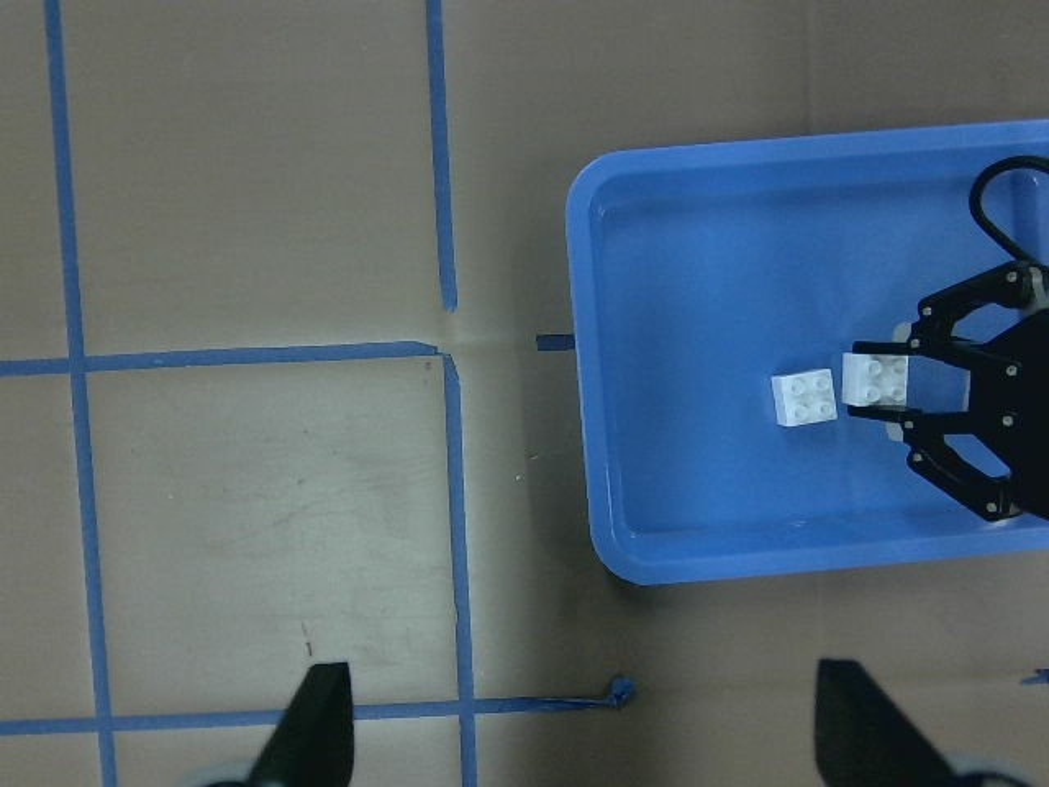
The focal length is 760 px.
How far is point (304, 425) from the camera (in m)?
0.498
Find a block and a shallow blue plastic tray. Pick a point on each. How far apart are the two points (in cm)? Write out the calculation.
Block: pixel (803, 394), depth: about 47.9 cm
Shallow blue plastic tray: pixel (733, 263), depth: about 49.3 cm
Difference across the image: about 9.4 cm
Depth difference = 49.3 - 47.9 = 1.4 cm
Distance = sqrt(difference across the image^2 + depth difference^2) = sqrt(9.4^2 + 1.4^2) = 9.5 cm
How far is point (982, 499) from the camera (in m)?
0.397
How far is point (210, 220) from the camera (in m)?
0.489
